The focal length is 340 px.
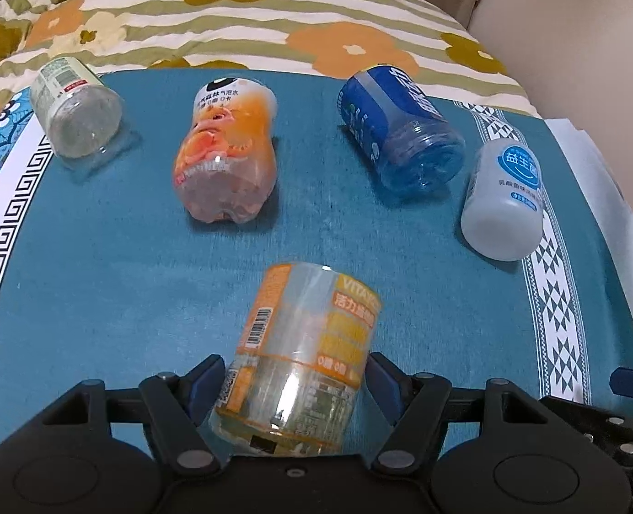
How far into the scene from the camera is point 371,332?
14.0 cm

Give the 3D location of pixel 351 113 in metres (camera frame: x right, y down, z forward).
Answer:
(0.026, -0.104, 0.231)

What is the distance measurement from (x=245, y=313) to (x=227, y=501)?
144 millimetres

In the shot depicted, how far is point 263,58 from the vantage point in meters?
0.597

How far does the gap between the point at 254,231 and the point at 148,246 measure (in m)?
0.068

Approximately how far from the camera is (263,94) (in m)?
0.202

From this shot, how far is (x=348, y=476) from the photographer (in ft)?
0.180

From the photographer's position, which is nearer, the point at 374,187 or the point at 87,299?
the point at 87,299

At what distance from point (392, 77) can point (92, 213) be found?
23.0cm

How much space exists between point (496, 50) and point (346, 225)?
47.26 inches

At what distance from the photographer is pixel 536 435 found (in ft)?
0.192

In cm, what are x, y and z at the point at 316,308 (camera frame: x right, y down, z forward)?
(0.0, 1.9, 12.8)

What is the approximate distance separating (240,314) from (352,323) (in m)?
0.080

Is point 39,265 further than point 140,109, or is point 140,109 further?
point 140,109

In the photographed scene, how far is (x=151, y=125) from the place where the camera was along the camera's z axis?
24.2 cm

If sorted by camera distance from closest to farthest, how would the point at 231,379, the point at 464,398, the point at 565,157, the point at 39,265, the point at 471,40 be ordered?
the point at 464,398
the point at 231,379
the point at 39,265
the point at 565,157
the point at 471,40

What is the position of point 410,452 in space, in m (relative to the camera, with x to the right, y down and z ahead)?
(0.020, 0.040, 0.061)

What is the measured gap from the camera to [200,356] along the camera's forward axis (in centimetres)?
17.3

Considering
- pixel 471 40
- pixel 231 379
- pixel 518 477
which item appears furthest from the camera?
pixel 471 40

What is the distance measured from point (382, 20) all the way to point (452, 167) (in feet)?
2.594

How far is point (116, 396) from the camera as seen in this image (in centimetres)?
8.4

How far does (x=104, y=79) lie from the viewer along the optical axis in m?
0.266

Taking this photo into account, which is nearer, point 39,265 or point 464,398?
point 464,398
